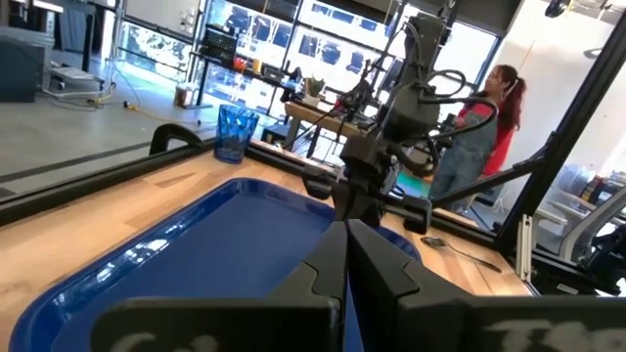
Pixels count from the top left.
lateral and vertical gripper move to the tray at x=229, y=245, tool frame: 12.7 cm to the left and 17.2 cm down.
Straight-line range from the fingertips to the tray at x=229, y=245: 34.3 cm.
